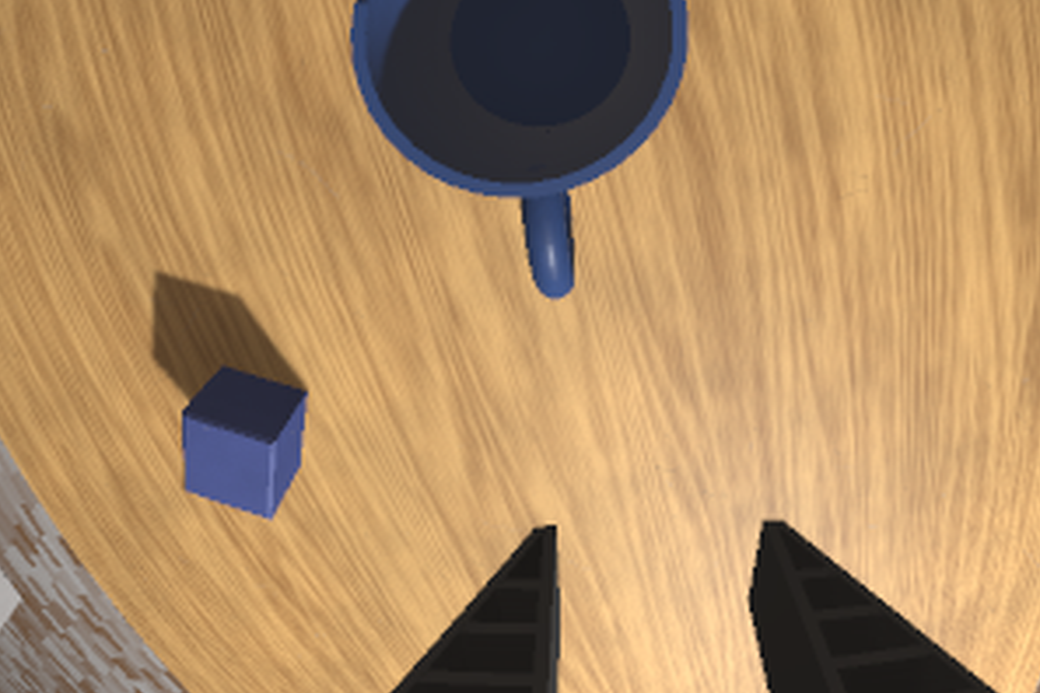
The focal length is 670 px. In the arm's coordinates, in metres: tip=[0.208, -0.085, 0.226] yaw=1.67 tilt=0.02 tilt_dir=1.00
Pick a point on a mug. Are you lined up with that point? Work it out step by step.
Mug: pixel (520, 47)
Spot straight below the gripper: (604, 234)
Gap right in the image ≈ -0.027 m
Gap up in the image ≈ 0.067 m
Image right, in the arm's axes = (cos(yaw), sin(yaw)) = (cos(1.67), sin(1.67)) = (-0.099, 0.995)
Image up, in the arm's axes = (-sin(yaw), cos(yaw)) = (-0.995, -0.099)
Move = gap right × image right + gap up × image up = -0.027 × (-0.099, 0.995) + 0.067 × (-0.995, -0.099) = (-0.064, -0.033) m
Goal = tip + move = (0.208, -0.085) + (-0.064, -0.033) = (0.144, -0.118) m
Length of the move = √((-0.064)² + (-0.033)²) = 0.072 m
Lined up (within 0.02 m)? 0.072 ≥ 0.02, so no
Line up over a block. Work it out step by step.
Block: pixel (243, 439)
Spot straight below the gripper: (604, 234)
Gap right in the image ≈ -0.135 m
Gap up in the image ≈ -0.060 m
Image right, in the arm's axes = (cos(yaw), sin(yaw)) = (cos(1.67), sin(1.67)) = (-0.099, 0.995)
Image up, in the arm's axes = (-sin(yaw), cos(yaw)) = (-0.995, -0.099)
Move = gap right × image right + gap up × image up = -0.135 × (-0.099, 0.995) + (-0.060) × (-0.995, -0.099) = (0.073, -0.128) m
Goal = tip + move = (0.208, -0.085) + (0.073, -0.128) = (0.281, -0.213) m
Length of the move = √(0.073² + (-0.128)²) = 0.147 m
Lined up already (within 0.02 m)? 0.147 ≥ 0.02, so no
